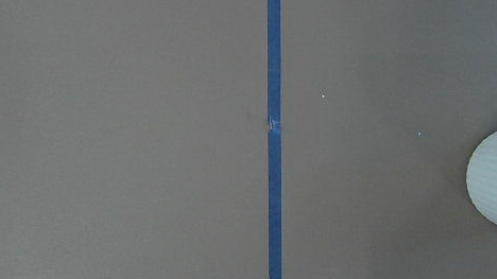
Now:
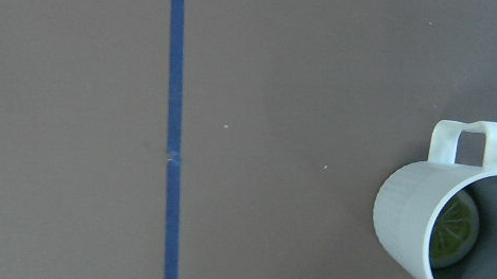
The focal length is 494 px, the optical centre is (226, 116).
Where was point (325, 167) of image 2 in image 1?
[419, 133]
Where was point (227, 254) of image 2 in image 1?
[326, 217]
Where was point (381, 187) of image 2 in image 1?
[474, 151]
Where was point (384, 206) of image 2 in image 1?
[482, 169]
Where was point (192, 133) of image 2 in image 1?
[291, 103]
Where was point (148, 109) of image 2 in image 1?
[249, 81]
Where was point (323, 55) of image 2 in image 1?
[416, 26]
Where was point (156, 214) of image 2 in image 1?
[258, 180]
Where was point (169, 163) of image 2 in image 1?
[270, 132]
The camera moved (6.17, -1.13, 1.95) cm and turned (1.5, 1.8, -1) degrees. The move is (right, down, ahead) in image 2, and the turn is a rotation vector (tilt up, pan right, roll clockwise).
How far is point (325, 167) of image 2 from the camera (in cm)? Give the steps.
Match in image 1: (419, 133)
Lens distortion: small
Without the rotation = (419, 133) rotated by (-1.5, -1.8, 1) degrees = (401, 149)
Shift in x = 401 - 325 = 76 px
Pixels from centre = 401 - 226 = 175 px
Depth = (focal length · move right - pixels from centre · move ahead) / shift = (494 · 6.17 - 175 · 1.95) / 76 = (3047.98 - 341.25) / 76 = 2706.73 / 76 = 35.6 cm
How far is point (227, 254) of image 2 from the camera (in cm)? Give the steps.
Match in image 1: (326, 217)
Lens distortion: small
Without the rotation = (326, 217) rotated by (-1.5, -1.8, 1) degrees = (309, 232)
Shift in x = 309 - 227 = 82 px
Pixels from centre = 309 - 226 = 83 px
Depth = (focal length · move right - pixels from centre · move ahead) / shift = (494 · 6.17 - 83 · 1.95) / 82 = (3047.98 - 161.85) / 82 = 2886.13 / 82 = 35.2 cm
